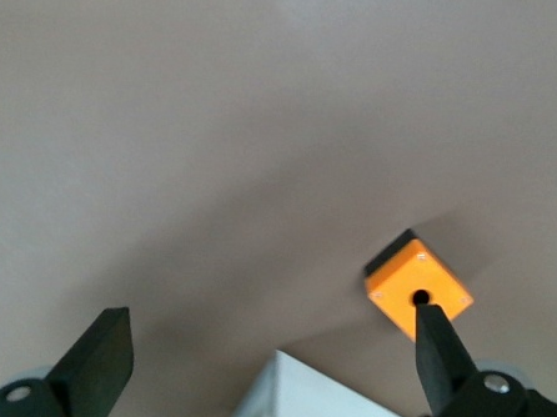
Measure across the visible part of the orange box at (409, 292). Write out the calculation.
Actual size ≈ 7.7 cm
Opposite edges: (385, 314), (442, 263)
Apparent size = √((442 − 385)² + (314 − 263)²) = 76 px
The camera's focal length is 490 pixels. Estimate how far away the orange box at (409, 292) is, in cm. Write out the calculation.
Depth = focal length × actual size / apparent size = 490 × 7.7 / 76 = 49.6 cm
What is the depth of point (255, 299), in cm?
55.2
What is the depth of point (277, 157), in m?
0.517
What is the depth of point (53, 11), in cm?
48.7
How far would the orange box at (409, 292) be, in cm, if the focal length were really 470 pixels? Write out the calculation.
Depth = focal length × actual size / apparent size = 470 × 7.7 / 76 = 47.6 cm
